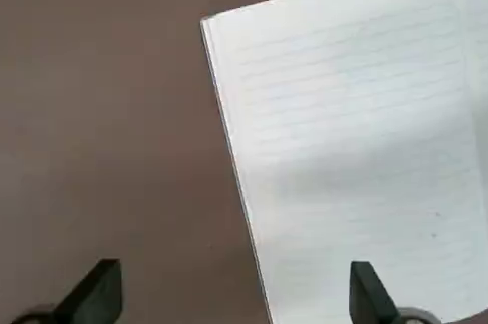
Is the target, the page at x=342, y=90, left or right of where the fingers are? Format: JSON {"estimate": "right"}
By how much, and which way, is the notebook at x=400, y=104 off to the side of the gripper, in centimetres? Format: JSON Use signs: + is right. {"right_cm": 9.0}
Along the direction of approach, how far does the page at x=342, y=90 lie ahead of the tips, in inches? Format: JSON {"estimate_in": 3.2}
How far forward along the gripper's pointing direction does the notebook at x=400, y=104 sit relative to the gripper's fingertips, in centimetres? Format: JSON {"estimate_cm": 8.0}
